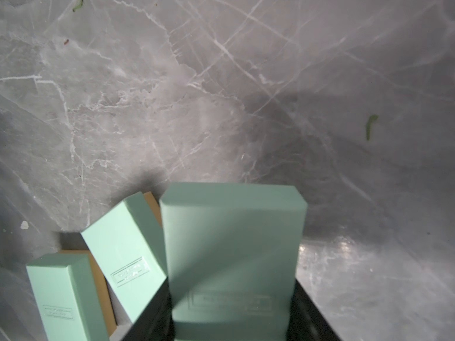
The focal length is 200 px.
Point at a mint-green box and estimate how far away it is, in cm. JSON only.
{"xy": [61, 277], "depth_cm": 15.9}
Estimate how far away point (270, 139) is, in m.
0.122
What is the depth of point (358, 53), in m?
0.102
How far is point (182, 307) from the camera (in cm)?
8.4
